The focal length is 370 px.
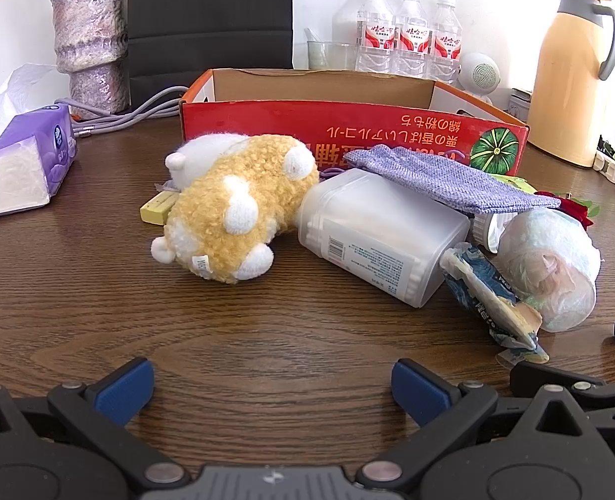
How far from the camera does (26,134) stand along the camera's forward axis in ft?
0.77

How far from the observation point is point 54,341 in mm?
154

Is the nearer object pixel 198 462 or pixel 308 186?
pixel 198 462

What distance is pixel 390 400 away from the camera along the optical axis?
5.76 inches

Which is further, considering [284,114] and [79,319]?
[284,114]

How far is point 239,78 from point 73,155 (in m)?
0.24

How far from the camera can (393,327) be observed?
182 mm

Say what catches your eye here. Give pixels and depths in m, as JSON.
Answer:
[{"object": "painted packet", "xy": [490, 297], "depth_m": 0.154}, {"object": "black paper bag", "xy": [208, 13], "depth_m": 0.450}, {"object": "tissue pack", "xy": [17, 168], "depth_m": 0.236}, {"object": "yellow-and-white plush toy", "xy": [231, 207], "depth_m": 0.175}, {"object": "iridescent bag", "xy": [549, 262], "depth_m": 0.162}, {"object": "frosted plastic tub", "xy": [376, 237], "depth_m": 0.186}]

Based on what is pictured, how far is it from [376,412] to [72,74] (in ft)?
2.10

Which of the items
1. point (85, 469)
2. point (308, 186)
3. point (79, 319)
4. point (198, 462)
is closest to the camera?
point (85, 469)

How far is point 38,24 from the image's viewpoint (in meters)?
0.47

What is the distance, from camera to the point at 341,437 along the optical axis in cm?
13.1

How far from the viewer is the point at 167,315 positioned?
0.18m

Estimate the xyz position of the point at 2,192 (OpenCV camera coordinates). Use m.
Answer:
(-0.260, -0.055, 0.239)

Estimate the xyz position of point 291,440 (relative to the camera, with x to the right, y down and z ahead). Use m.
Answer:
(-0.005, 0.072, 0.129)

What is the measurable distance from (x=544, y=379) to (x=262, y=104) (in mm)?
257

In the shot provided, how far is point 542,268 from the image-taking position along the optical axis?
6.51 inches

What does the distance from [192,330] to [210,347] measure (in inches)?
0.59
